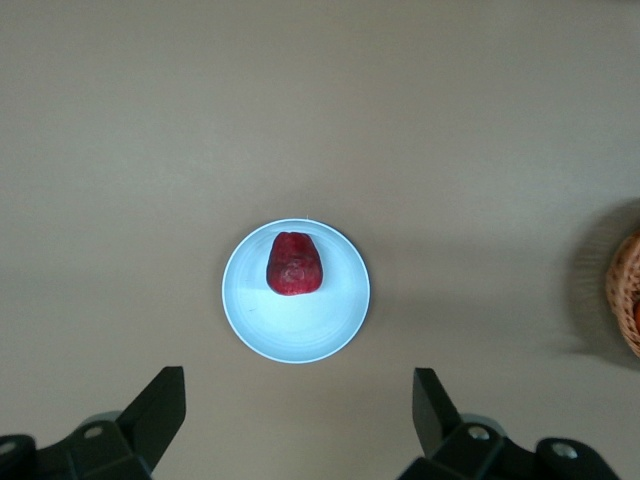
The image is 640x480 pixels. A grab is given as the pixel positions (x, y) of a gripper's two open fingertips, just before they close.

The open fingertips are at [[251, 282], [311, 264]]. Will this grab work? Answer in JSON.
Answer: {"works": false, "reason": "finger_hits_object"}

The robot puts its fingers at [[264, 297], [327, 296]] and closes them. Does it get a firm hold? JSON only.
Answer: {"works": false, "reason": "slips"}

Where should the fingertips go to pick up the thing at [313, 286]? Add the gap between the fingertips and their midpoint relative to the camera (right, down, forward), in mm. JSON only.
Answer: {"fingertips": [[262, 253], [331, 273]], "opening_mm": 90, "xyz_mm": [-33, 24, 492]}

